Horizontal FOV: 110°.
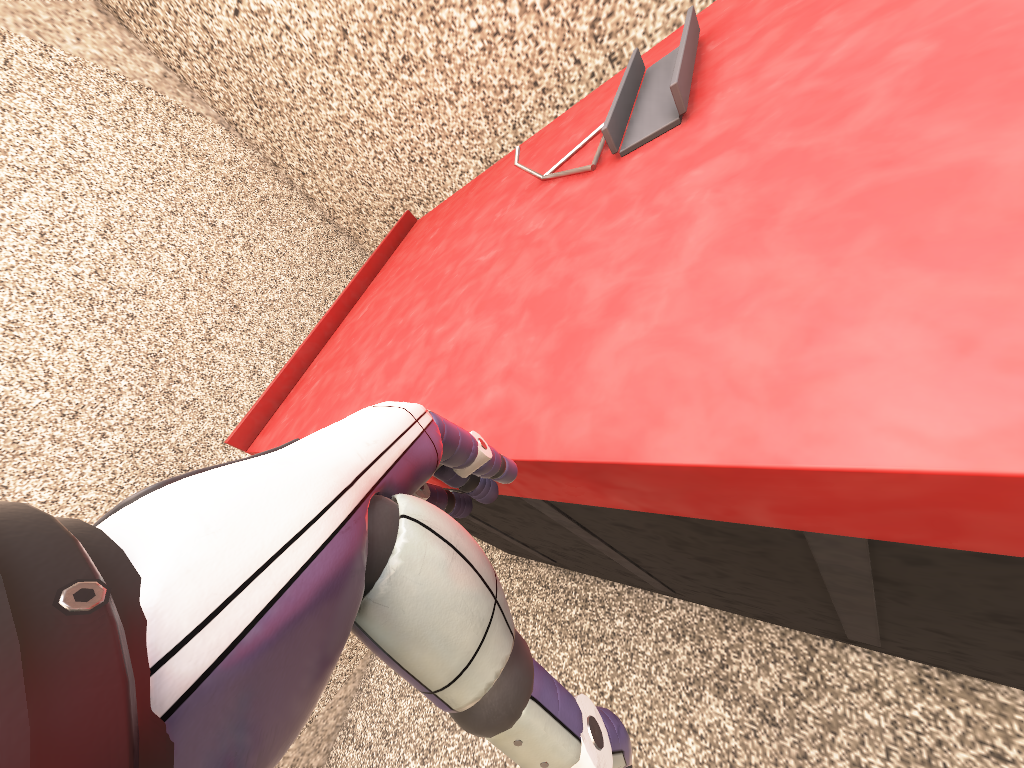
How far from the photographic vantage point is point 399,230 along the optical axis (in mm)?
1074

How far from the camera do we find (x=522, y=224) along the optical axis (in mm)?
518

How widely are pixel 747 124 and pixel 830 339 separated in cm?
25.9

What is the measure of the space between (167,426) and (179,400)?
7.7 cm

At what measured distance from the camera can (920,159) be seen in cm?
19.4

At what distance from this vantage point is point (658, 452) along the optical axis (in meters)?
0.188

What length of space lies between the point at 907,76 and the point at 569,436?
0.320 meters

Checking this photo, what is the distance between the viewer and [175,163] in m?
1.098

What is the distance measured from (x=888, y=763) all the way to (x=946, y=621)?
41.2cm

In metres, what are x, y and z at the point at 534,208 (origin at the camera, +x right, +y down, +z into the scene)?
(0.033, -0.256, 0.527)

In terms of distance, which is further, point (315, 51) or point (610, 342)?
point (315, 51)

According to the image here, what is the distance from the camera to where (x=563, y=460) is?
0.224 metres

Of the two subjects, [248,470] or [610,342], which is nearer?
[248,470]

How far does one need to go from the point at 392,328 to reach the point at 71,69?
1270mm

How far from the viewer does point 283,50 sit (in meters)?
0.966

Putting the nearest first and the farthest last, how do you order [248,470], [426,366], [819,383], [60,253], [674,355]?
[248,470]
[819,383]
[674,355]
[426,366]
[60,253]

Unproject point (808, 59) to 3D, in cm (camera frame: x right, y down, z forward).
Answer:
(25.9, -28.3, 31.6)

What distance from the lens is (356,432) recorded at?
0.298 ft

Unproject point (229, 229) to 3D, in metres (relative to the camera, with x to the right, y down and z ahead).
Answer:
(-0.923, -0.505, 1.180)

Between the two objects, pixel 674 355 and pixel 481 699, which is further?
pixel 674 355

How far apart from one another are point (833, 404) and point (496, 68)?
1.040 m

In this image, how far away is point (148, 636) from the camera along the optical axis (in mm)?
40

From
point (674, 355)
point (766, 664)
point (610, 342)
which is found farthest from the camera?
point (766, 664)
